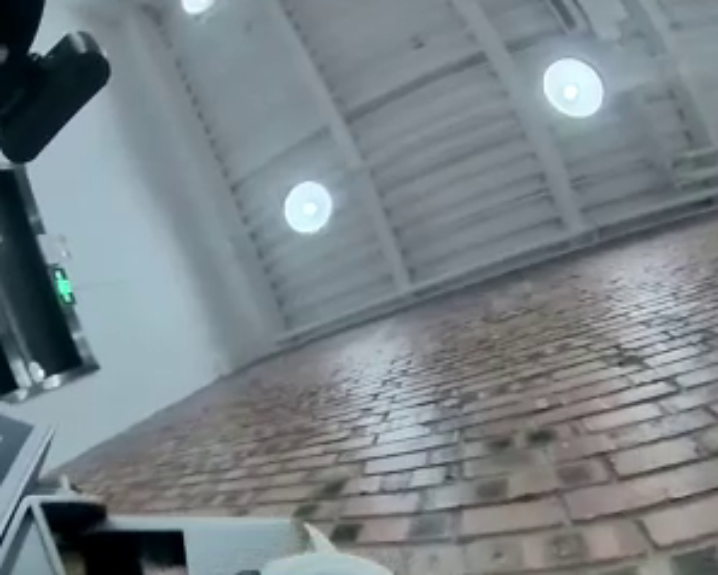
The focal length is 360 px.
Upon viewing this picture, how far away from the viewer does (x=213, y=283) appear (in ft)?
13.88

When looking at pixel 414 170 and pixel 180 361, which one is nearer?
pixel 180 361

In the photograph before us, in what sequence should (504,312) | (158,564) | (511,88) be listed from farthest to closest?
(511,88) > (504,312) > (158,564)

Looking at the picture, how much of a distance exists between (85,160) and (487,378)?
4.10 meters

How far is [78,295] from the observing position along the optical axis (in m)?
2.51

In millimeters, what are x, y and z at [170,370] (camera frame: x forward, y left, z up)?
(3099, 1794, -748)

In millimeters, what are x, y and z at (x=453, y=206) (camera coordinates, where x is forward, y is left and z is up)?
(4302, -1069, 927)

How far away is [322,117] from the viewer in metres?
4.47

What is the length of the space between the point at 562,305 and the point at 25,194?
3771 mm

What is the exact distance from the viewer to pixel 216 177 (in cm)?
466.0

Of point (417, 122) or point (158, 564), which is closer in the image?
point (158, 564)

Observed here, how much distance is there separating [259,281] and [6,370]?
3213 millimetres

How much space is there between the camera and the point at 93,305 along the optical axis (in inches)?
102.64

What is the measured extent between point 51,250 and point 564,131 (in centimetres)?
513.1

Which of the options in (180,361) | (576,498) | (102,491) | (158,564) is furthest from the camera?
(180,361)

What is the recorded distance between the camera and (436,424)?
0.71 meters

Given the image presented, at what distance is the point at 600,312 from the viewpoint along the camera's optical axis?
3.618ft

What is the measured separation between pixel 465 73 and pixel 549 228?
1944 mm

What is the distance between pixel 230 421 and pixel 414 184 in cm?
369.3

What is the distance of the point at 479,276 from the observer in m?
4.08

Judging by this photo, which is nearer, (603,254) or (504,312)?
(504,312)

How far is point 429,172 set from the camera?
14.255 ft

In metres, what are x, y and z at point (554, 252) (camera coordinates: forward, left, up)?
(3.863, -2.059, 0.426)
